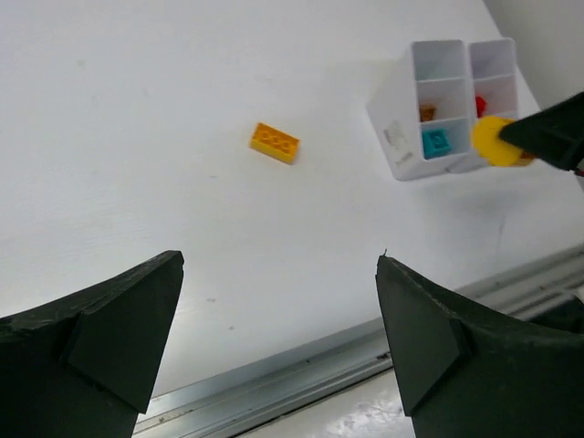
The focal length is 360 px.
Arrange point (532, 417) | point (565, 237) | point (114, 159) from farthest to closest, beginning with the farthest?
1. point (565, 237)
2. point (114, 159)
3. point (532, 417)

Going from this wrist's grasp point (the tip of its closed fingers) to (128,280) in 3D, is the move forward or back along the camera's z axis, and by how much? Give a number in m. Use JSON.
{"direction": "back", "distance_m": 0.042}

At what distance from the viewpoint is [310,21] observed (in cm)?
61.0

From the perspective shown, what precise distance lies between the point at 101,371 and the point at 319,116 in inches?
20.25

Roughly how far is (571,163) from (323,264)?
0.285m

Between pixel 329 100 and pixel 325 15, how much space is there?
0.592 ft

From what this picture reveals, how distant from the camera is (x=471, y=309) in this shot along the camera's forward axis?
3.47 inches

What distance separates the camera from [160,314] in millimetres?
126

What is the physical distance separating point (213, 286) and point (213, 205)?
103 millimetres

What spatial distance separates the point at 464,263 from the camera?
54.3 cm

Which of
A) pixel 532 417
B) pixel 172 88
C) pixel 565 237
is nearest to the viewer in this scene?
pixel 532 417

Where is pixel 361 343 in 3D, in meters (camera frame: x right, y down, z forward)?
(0.091, 0.158, 0.467)

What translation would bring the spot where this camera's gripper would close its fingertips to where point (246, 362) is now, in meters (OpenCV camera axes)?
(-0.046, 0.146, 0.266)

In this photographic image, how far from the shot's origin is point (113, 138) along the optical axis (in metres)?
0.452

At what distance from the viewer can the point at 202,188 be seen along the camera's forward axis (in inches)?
18.29

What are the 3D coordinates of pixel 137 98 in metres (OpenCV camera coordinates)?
(-0.208, -0.167, 0.478)

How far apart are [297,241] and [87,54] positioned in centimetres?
38.0

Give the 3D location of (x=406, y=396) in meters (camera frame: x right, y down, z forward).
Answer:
(0.035, 0.054, 0.110)

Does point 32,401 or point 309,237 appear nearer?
point 32,401

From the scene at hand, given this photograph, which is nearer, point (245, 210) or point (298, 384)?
point (298, 384)

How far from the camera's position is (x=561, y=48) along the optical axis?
0.689 metres

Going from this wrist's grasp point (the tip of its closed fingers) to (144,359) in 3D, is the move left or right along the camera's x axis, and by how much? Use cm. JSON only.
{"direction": "left", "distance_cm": 4.1}

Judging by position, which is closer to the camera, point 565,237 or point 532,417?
point 532,417

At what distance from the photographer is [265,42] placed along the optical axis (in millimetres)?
568

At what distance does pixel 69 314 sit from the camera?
0.080 meters

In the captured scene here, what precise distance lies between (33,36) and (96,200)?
244mm

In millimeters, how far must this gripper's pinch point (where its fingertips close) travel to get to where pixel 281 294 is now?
310
